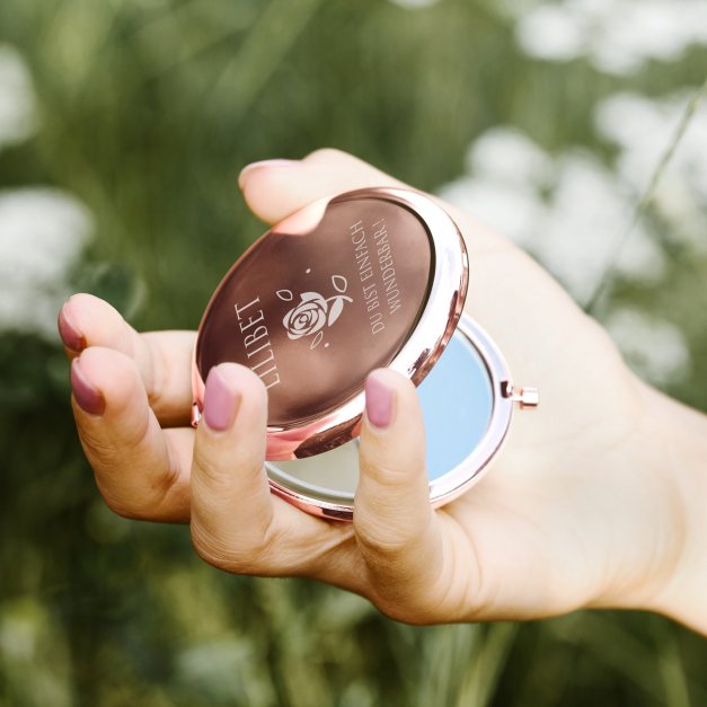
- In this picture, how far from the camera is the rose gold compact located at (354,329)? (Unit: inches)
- 10.9 inches
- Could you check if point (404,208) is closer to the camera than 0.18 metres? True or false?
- False
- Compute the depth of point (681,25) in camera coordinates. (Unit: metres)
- 0.404 metres
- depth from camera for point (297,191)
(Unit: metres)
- 0.325 metres
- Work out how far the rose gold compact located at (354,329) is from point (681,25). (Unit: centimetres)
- 19.1 centimetres
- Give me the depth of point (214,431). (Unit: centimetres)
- 24.6 centimetres
